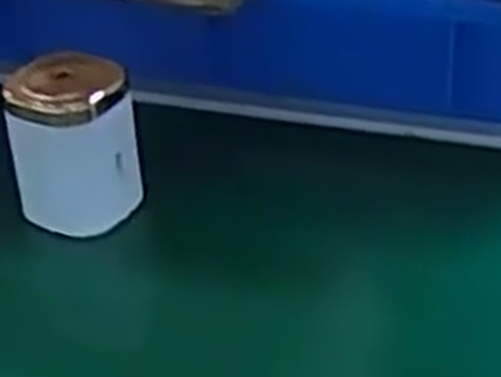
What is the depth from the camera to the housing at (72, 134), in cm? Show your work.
Edges: (72, 51), (72, 238)
Real span across the line of sight ≈ 9.2 cm
Span in the image = 238 − 51 = 187 px
Focal length ≈ 1220 px
Distance = focal length × real span / span in the image = 1220 × 9.2 / 187 = 60.0 cm
